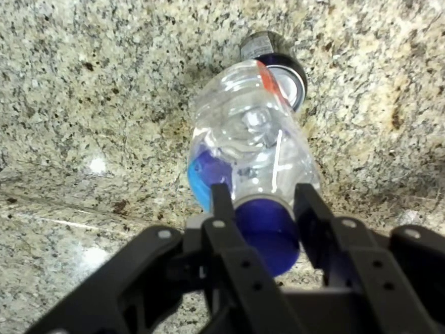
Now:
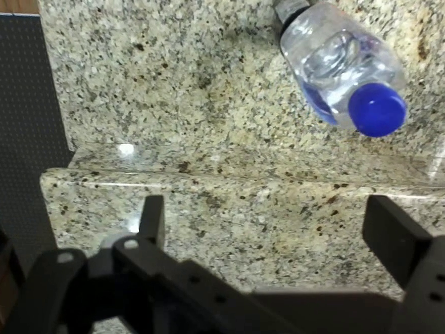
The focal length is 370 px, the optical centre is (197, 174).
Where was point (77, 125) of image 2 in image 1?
[9, 140]
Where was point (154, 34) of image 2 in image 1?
[107, 55]
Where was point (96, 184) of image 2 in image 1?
[10, 214]
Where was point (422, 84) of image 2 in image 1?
[392, 155]
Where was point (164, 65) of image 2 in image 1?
[114, 90]
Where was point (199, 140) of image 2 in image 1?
[145, 178]
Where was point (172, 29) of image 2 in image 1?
[128, 52]
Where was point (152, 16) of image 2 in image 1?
[106, 35]
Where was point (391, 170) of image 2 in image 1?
hidden
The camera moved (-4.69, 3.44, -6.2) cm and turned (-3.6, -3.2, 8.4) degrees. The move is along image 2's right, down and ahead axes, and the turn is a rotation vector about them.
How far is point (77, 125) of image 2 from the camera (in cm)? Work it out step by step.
Same point in image 1: (9, 140)
Lens distortion: small
Without the rotation = (9, 140) rotated by (3.6, 3.2, -8.4) degrees = (29, 144)
Shift in x = 29 − 77 = -48 px
Pixels from centre = 29 − 197 = -168 px
Depth = (focal length × move right − pixels from centre × move ahead) ÷ shift = (370 × (-4.69) − (-168) × (-6.2)) ÷ (-48) = (-1735.3 − 1041.6) ÷ (-48) = -2776.9 ÷ (-48) = 57.9 cm
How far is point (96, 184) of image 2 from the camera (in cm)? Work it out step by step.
Same point in image 1: (10, 214)
Lens distortion: small
Without the rotation = (10, 214) rotated by (3.6, 3.2, -8.4) degrees = (42, 214)
Shift in x = 42 − 96 = -54 px
Pixels from centre = 42 − 197 = -155 px
Depth = (focal length × move right − pixels from centre × move ahead) ÷ shift = (370 × (-4.69) − (-155) × (-6.2)) ÷ (-54) = (-1735.3 − 961) ÷ (-54) = -2696.3 ÷ (-54) = 49.9 cm
